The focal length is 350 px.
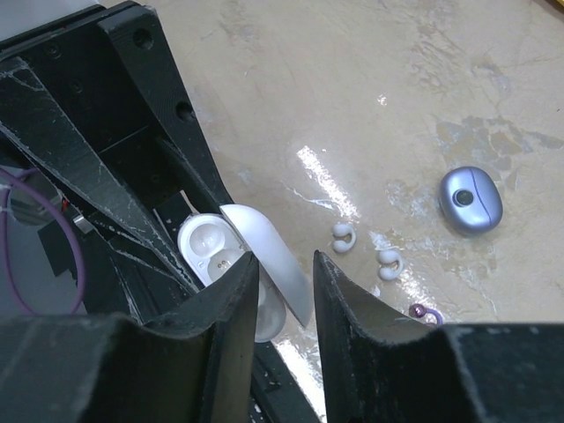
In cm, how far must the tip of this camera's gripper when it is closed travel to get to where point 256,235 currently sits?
1.6

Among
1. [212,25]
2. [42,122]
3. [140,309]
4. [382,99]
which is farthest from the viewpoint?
[212,25]

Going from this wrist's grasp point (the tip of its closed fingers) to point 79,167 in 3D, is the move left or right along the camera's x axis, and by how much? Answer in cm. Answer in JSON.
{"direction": "left", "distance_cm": 8.0}

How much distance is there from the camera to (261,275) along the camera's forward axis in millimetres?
145

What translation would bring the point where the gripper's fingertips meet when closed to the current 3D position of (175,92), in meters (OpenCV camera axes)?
(-0.048, -0.072, 0.001)

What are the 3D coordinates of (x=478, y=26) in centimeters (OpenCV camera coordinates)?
(21.0, -21.1, 38.1)

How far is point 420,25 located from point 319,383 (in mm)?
400

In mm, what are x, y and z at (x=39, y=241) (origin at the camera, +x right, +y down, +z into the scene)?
(-293, 29, 401)

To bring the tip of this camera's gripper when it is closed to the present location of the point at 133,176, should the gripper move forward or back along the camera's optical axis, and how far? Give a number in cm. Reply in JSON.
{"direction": "forward", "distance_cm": 3.5}

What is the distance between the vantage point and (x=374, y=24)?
408 mm

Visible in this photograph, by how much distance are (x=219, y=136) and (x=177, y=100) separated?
0.844 feet

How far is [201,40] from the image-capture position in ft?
1.49

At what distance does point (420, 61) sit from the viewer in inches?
15.03

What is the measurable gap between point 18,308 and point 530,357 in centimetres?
48.5

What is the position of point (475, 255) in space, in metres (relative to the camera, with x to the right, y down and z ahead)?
(0.169, 0.035, 0.313)

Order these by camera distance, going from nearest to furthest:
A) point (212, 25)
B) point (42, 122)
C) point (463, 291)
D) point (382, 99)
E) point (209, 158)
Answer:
point (42, 122) → point (209, 158) → point (463, 291) → point (382, 99) → point (212, 25)

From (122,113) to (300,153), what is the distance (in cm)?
23.3

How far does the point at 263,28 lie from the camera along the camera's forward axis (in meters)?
0.44

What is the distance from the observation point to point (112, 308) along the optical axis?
1.178 feet

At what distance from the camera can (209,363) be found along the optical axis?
5.8 cm

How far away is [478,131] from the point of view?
34.6cm

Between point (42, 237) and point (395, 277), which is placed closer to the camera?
point (395, 277)

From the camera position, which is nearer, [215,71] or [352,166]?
[352,166]

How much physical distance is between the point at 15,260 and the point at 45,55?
1.210 feet

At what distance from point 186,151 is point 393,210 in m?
0.24

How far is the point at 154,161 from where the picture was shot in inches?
7.42

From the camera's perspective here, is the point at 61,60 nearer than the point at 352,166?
Yes
